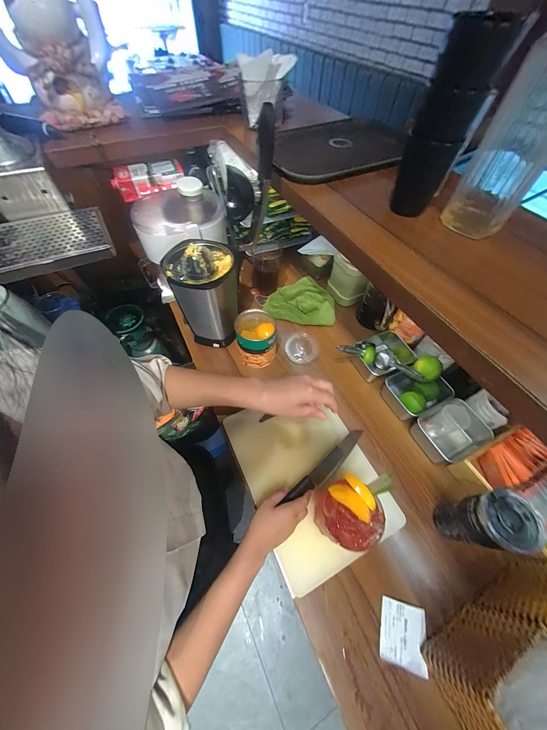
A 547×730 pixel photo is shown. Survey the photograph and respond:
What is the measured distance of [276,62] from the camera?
58.9 centimetres

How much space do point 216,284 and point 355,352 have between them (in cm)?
35.3

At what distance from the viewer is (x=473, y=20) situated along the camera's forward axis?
11.22 inches

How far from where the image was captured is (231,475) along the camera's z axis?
1.251 meters

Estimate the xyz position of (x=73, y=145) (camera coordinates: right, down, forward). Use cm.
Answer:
(-48.0, -52.6, 60.7)

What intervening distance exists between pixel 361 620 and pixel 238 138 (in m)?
1.073

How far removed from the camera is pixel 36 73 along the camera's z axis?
0.555 meters

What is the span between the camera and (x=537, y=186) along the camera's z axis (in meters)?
1.449

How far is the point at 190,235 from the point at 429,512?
2.633 ft

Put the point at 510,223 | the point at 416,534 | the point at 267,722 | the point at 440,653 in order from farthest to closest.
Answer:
1. the point at 267,722
2. the point at 416,534
3. the point at 510,223
4. the point at 440,653

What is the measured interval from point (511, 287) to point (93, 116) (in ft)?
3.212

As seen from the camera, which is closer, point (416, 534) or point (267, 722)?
point (416, 534)

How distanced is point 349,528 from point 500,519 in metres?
0.233

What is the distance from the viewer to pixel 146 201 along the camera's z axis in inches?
26.28

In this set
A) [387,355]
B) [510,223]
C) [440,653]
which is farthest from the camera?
[387,355]

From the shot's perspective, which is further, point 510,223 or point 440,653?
point 510,223

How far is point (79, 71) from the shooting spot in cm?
58.3

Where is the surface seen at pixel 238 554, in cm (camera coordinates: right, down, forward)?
(-5.3, 28.8, 38.3)

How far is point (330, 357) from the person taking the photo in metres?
0.700

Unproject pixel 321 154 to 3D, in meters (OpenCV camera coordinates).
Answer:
(0.117, -0.513, 0.617)

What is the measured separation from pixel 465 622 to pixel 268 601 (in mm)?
893

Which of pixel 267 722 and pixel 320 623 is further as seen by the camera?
pixel 267 722

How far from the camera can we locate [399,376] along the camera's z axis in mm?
667
